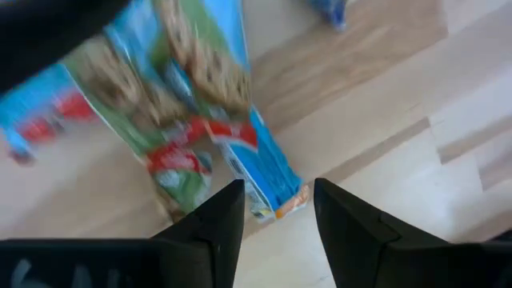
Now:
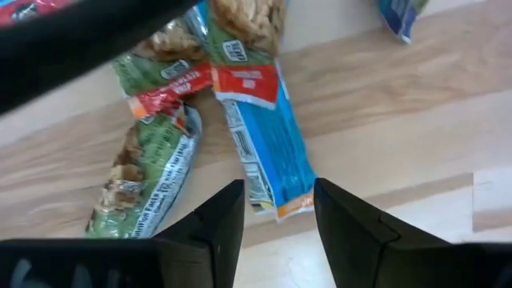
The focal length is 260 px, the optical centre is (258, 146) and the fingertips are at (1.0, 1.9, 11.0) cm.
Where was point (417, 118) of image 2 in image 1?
[369, 86]
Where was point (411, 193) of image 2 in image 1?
[382, 147]
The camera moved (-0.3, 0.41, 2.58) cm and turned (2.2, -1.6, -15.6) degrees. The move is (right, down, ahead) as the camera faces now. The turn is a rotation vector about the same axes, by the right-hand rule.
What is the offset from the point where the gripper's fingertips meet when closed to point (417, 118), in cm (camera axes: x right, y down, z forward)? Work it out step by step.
Same point in image 1: (369, 86)
Lens distortion: small
Corrected for the turn = (369, 86) rotated by (-2.2, 1.6, 15.6) degrees = (388, 129)
Disparity in x = 388 - 417 = -29 px
Pixels from centre = 388 - 258 = 130 px
Depth = (focal length * move right - pixels from centre * move ahead) / disparity = (260 * (-0.3) - 130 * 2.58) / (-29) = (-78 - 335.4) / (-29) = -413.4 / (-29) = 14.3 cm
Right of the camera = (x - centre x) * depth / focal length = (417 - 258) * 14.3 / 260 = 8.7 cm
Down from the camera = (y - centre y) * depth / focal length = (118 - 146) * 14.3 / 260 = -1.5 cm
Offset = (right, down, depth) - fingertips = (8.7, -1.5, 14.3) - (1.0, 1.9, 11.0) = (7.7, -3.4, 3.3) cm
If I closed now, would that point be between the fingertips? no
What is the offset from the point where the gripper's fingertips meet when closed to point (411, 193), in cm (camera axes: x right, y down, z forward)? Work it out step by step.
Same point in image 1: (382, 147)
Lens distortion: small
Corrected for the turn = (382, 147) rotated by (-2.2, 1.6, 15.6) degrees = (385, 192)
Disparity in x = 385 - 411 = -26 px
Pixels from centre = 385 - 258 = 127 px
Depth = (focal length * move right - pixels from centre * move ahead) / disparity = (260 * (-0.3) - 127 * 2.58) / (-26) = (-78 - 327.66) / (-26) = -405.66 / (-26) = 15.6 cm
Right of the camera = (x - centre x) * depth / focal length = (411 - 258) * 15.6 / 260 = 9.2 cm
Down from the camera = (y - centre y) * depth / focal length = (193 - 146) * 15.6 / 260 = 2.8 cm
Offset = (right, down, depth) - fingertips = (9.2, 2.8, 15.6) - (1.0, 1.9, 11.0) = (8.2, 0.9, 4.6) cm
If I closed now, would that point be between the fingertips? no
